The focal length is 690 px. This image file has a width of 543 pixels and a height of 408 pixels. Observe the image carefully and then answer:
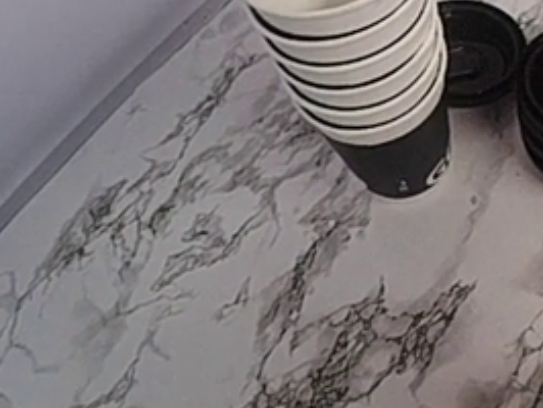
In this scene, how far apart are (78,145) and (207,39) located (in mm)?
141

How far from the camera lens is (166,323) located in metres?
0.46

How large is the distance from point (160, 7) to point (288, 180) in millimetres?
210

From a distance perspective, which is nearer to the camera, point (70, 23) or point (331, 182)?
point (331, 182)

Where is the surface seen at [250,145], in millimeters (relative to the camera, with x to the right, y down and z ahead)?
(-15, -42, 504)

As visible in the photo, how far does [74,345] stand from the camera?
484 mm

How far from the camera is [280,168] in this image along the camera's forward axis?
48.7 cm

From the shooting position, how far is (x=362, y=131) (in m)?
0.35

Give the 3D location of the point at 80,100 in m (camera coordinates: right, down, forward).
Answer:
(-0.163, -0.091, 0.579)

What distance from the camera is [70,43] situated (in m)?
0.54

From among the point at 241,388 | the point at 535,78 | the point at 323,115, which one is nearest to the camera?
the point at 323,115

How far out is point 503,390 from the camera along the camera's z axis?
0.37 metres

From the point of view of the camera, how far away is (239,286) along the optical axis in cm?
45.7

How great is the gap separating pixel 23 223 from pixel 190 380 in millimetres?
220

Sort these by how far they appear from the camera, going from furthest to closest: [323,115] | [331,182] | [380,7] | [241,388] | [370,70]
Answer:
[331,182] → [241,388] → [323,115] → [370,70] → [380,7]

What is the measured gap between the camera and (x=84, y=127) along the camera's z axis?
57.8 centimetres

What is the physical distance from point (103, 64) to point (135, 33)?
0.04 metres

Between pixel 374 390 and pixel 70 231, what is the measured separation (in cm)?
27.5

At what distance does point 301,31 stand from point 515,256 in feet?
0.66

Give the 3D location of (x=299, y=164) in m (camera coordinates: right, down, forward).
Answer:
(0.019, -0.028, 0.483)

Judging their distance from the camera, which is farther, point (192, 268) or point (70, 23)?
point (70, 23)

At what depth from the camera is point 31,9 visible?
50.0 centimetres
